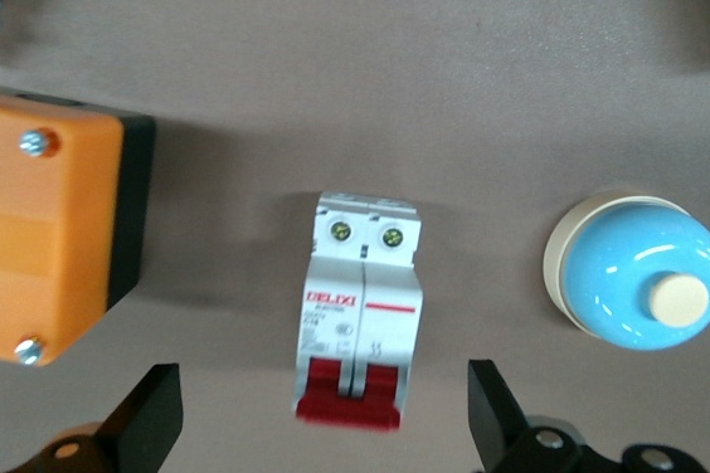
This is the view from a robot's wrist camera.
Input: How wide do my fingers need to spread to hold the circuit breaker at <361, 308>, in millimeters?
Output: It measures about 35 mm.
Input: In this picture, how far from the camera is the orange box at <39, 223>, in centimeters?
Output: Roughly 14.0 cm from the viewpoint.
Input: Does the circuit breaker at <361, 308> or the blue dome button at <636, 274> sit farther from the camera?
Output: The blue dome button, by depth.
